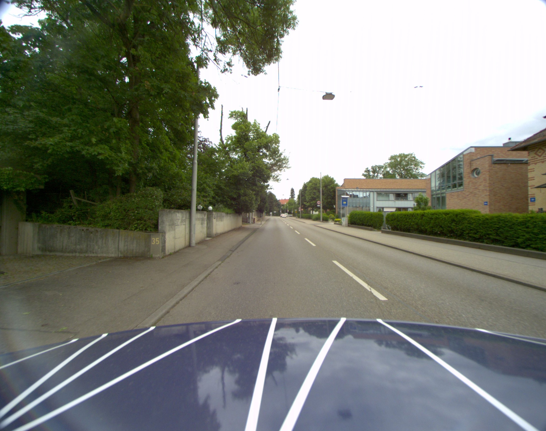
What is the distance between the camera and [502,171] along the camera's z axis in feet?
58.4

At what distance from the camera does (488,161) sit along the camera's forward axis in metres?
17.9

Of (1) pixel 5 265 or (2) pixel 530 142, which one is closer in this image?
(1) pixel 5 265

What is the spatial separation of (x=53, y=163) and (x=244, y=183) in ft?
40.7

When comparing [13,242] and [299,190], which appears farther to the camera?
[299,190]

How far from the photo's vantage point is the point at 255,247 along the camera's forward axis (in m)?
10.7

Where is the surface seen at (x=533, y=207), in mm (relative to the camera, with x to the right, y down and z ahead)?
(19177, -561, 14743)

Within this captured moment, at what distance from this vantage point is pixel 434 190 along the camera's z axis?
2454 centimetres

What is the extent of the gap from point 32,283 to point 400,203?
47867 millimetres

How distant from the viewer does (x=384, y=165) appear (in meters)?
67.8

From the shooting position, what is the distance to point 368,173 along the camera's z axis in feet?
232

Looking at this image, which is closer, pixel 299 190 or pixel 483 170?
pixel 483 170

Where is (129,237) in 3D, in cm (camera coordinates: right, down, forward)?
(-470, 72, 670)

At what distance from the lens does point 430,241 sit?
10.9 metres

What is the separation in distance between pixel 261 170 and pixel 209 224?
794 centimetres

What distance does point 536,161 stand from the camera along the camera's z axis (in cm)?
1455

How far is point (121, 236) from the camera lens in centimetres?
672

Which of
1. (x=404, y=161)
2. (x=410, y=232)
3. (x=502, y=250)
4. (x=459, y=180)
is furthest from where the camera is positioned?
(x=404, y=161)

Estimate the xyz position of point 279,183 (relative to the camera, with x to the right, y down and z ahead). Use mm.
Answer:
(660, -3432, 21638)

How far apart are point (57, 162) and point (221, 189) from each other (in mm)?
11905

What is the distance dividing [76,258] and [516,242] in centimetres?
1546

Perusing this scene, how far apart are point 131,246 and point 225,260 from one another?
120 inches

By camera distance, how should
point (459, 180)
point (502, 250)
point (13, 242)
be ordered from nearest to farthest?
point (13, 242), point (502, 250), point (459, 180)
